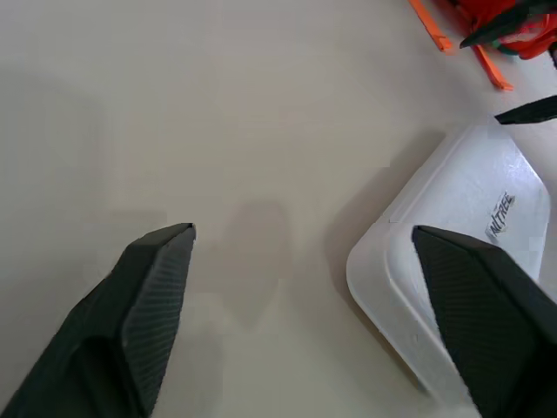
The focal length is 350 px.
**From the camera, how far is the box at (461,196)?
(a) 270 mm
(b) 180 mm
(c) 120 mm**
(b)

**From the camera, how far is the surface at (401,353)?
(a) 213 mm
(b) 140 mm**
(b)

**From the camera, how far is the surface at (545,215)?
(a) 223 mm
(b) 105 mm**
(a)

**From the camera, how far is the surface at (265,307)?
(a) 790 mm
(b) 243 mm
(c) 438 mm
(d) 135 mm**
(d)

